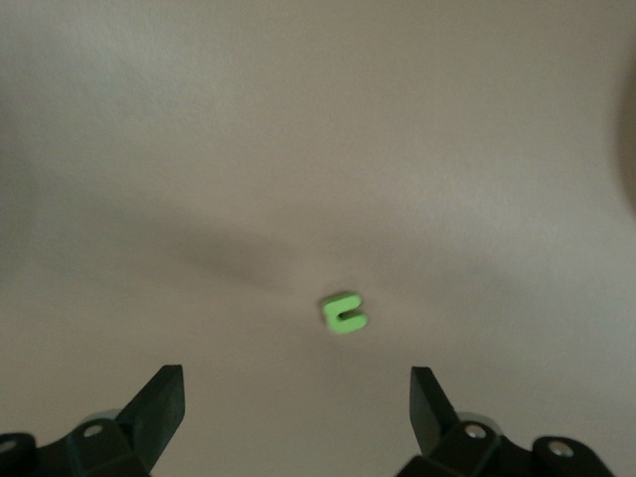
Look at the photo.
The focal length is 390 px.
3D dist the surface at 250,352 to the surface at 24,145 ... 7.2 in
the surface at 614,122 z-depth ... 9.7 in
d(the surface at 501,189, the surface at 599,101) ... 3.2 in
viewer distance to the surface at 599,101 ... 9.5 in
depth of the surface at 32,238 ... 9.2 in
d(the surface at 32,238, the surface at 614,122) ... 14.6 in
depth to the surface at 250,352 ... 10.1 in
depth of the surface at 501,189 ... 9.8 in
